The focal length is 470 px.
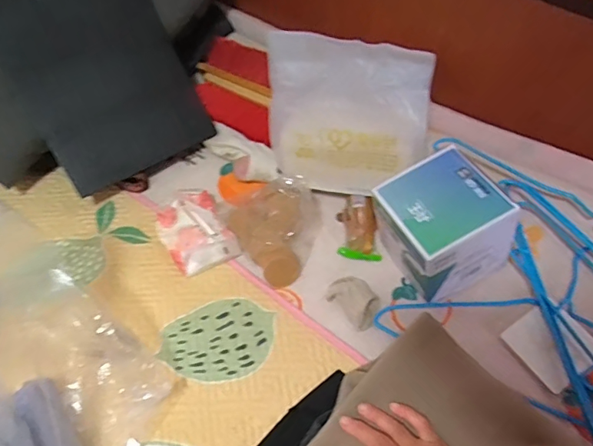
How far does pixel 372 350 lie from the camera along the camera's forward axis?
623mm

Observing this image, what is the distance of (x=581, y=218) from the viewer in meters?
0.636

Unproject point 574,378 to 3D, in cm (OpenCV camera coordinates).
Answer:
(33.4, 18.7, 56.9)

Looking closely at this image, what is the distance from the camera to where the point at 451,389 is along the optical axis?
1.662 feet

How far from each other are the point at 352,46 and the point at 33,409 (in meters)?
0.584

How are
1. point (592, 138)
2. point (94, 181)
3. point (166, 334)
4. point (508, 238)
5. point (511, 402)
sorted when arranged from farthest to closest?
1. point (592, 138)
2. point (94, 181)
3. point (166, 334)
4. point (508, 238)
5. point (511, 402)

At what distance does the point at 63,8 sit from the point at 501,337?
0.786 m

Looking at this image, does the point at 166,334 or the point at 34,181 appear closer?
the point at 166,334

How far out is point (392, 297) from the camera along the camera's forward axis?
0.676 metres

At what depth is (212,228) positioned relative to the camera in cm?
71.0

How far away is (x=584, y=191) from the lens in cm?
67.6

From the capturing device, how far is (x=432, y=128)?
30.97 inches

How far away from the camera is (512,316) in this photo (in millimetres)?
613

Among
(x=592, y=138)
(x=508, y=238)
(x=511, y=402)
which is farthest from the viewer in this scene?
(x=592, y=138)

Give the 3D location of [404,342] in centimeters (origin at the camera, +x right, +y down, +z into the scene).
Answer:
(11.8, 13.1, 51.9)

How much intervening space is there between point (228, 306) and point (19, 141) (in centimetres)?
42.0

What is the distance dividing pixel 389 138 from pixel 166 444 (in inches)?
18.92

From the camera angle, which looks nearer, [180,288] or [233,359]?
[233,359]

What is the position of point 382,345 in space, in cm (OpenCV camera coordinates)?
(11.3, 16.1, 62.5)

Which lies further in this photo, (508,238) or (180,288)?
(180,288)

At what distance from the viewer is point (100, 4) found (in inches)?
29.16

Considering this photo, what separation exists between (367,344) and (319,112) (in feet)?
1.065

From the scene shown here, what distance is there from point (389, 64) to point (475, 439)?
1.502 feet
